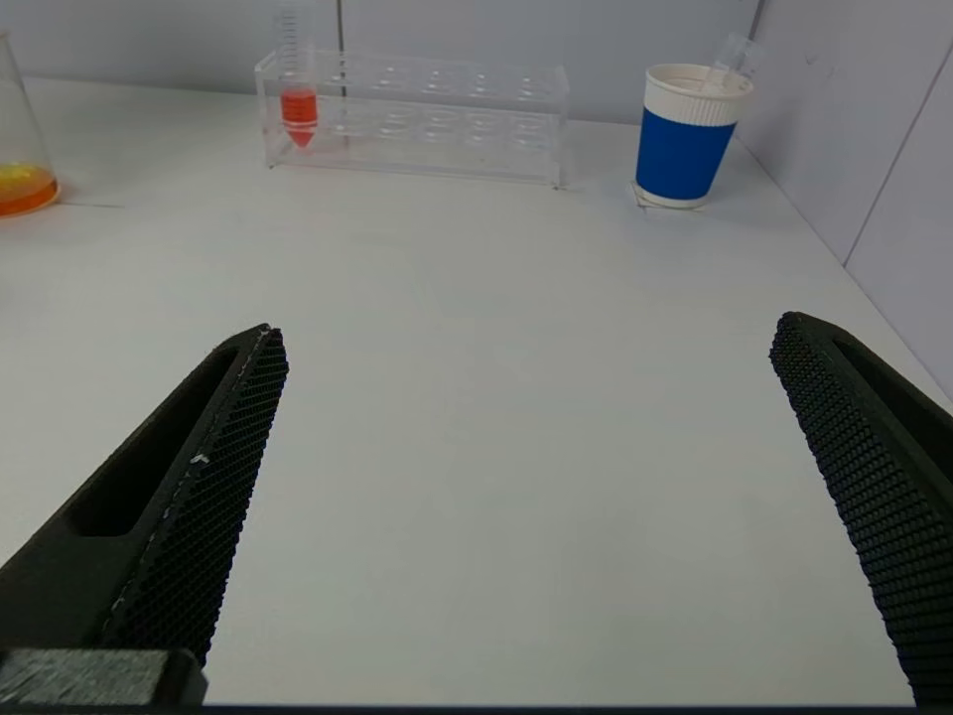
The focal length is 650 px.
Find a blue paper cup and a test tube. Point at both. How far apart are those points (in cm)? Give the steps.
Blue paper cup: pixel (688, 115), depth ≈ 45.6 cm
Test tube: pixel (300, 112), depth ≈ 50.3 cm
Gap across the image ≈ 28.8 cm
Depth gap = 50.3 - 45.6 = 4.7 cm
Distance = √(gap across the image² + depth gap²) = √(28.8² + 4.7²) = 29.2 cm
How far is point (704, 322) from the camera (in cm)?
38.7
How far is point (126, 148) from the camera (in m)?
0.528
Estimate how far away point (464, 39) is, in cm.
62.8
